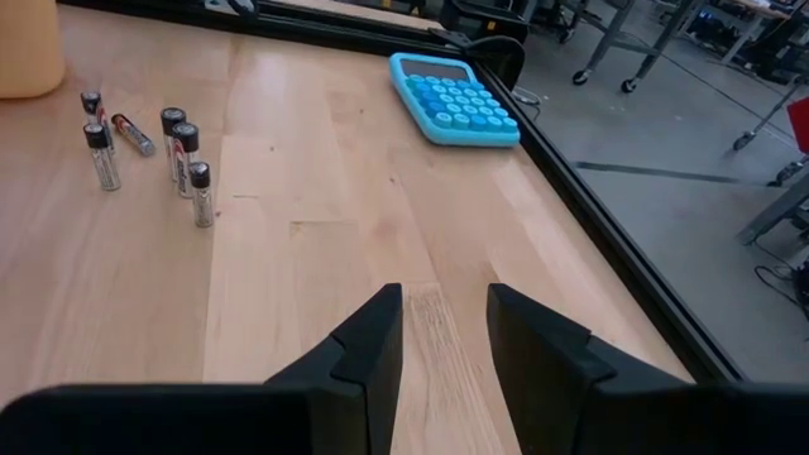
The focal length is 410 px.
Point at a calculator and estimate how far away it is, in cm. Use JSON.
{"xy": [462, 118], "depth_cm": 39.6}
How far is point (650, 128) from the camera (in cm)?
302.8
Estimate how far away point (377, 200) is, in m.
0.318
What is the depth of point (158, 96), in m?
0.340
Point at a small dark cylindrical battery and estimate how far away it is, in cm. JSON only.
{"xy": [94, 130], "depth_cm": 23.0}
